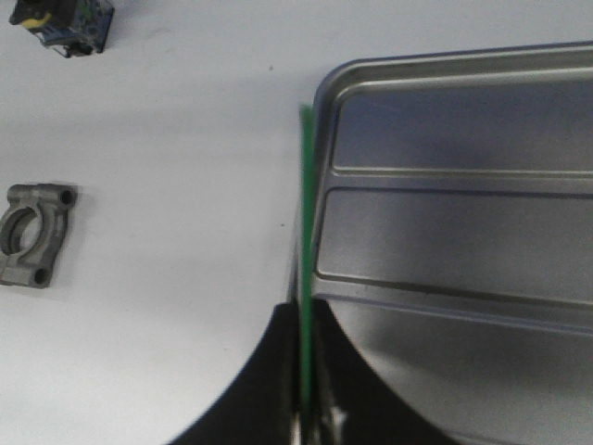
farthest of the point at [120, 377] and the metal tray at [482, 241] ... the point at [120, 377]
real distance the point at [239, 312] to the metal tray at [482, 241] ... 0.100 metres
the point at [99, 146] vs the point at [239, 312] depth delta ... 0.058 metres
nearest pick (the point at [224, 121], the point at [368, 126]) ... the point at [368, 126]
depth reading for the point at [143, 336] ... 0.204 metres
